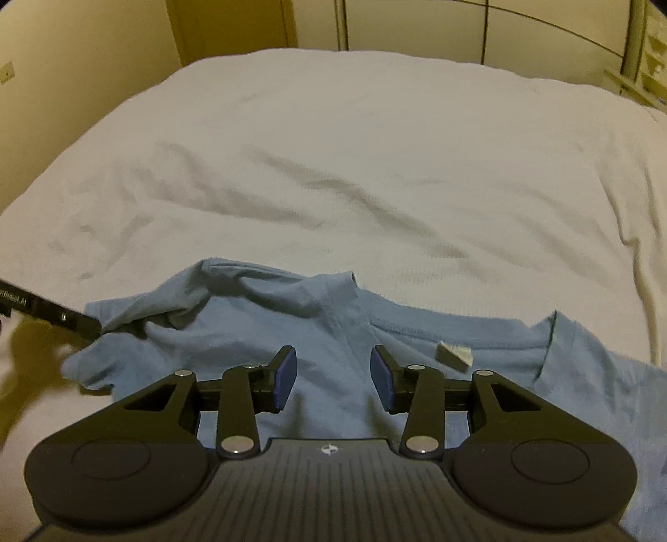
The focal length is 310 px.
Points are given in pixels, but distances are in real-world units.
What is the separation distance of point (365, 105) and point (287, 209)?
231 mm

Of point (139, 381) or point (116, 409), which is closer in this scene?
point (116, 409)

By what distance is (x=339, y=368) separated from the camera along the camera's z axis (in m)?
0.200

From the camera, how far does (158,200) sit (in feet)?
1.065

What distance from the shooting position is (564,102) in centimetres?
45.4

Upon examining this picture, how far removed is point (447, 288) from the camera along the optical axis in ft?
0.747

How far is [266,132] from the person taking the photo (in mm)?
366

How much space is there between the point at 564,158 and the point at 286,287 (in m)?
0.414

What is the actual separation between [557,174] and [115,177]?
2.072 feet

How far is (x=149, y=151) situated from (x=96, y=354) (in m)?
0.332

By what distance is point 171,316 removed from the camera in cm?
21.9

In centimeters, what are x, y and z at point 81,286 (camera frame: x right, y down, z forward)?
(-28.2, 0.4, 25.8)

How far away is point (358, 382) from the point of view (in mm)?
194

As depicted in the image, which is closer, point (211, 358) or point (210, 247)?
point (211, 358)

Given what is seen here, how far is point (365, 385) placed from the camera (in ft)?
0.631

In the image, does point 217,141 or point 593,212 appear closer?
point 593,212

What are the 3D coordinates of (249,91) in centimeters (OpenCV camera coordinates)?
(-15.7, -34.3, 46.6)

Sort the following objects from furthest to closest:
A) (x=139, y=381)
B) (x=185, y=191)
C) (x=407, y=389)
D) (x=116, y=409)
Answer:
1. (x=185, y=191)
2. (x=139, y=381)
3. (x=407, y=389)
4. (x=116, y=409)

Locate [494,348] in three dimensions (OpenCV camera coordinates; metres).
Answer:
(0.111, 0.046, 0.195)

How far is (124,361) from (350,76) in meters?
0.556

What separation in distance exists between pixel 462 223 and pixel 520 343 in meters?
0.125

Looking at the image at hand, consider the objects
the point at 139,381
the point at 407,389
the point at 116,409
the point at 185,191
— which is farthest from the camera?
the point at 185,191

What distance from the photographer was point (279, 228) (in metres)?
0.279
